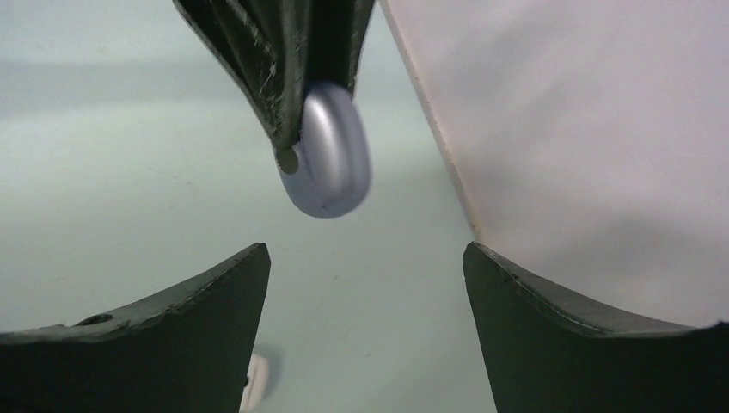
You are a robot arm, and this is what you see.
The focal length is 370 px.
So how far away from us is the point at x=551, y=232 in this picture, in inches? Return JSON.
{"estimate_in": 20.0}

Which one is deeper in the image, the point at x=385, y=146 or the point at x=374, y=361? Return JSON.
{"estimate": "point at x=385, y=146"}

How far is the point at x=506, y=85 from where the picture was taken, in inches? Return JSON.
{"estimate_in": 21.0}

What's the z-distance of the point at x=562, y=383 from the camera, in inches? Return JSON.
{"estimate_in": 3.0}

